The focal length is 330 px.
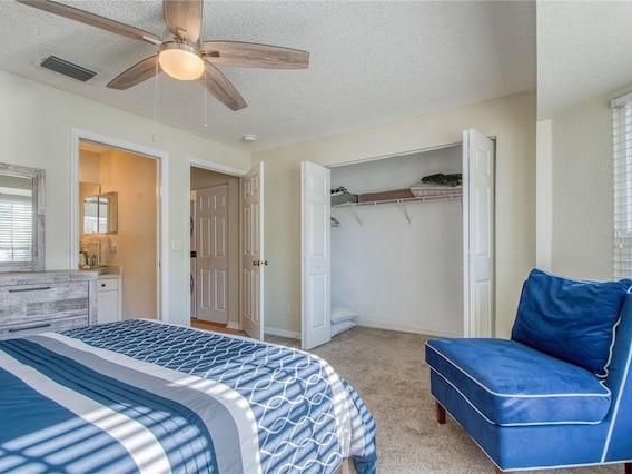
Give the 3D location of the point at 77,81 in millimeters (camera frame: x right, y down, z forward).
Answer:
(-1900, -1236, 2576)

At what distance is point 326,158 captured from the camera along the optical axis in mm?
3950

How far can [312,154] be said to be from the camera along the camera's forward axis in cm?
406

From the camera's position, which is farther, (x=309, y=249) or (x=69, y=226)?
(x=309, y=249)

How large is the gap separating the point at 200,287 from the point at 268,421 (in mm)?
4337

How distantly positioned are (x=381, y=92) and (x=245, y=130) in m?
1.61

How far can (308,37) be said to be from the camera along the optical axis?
206 centimetres

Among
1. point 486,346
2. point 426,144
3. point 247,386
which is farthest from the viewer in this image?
point 426,144

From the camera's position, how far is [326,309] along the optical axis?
3.81 meters

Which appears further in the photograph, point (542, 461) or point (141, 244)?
point (141, 244)

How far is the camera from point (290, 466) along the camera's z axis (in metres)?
1.06

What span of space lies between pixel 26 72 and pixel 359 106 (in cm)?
268

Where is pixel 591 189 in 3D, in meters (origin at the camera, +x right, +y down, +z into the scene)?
(1.85, -0.32, 2.20)

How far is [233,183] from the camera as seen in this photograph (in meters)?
4.63

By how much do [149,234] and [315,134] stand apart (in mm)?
2360

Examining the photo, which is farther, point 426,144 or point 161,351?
point 426,144

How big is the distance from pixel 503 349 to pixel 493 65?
6.50 ft

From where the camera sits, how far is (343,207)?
484 centimetres

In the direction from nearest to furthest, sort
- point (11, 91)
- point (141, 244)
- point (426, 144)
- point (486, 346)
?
point (486, 346) < point (11, 91) < point (426, 144) < point (141, 244)

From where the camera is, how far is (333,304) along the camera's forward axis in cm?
471

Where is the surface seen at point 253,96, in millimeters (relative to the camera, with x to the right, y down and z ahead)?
(-548, -1226, 2830)

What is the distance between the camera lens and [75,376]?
109cm

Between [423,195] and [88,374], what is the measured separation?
3673 millimetres
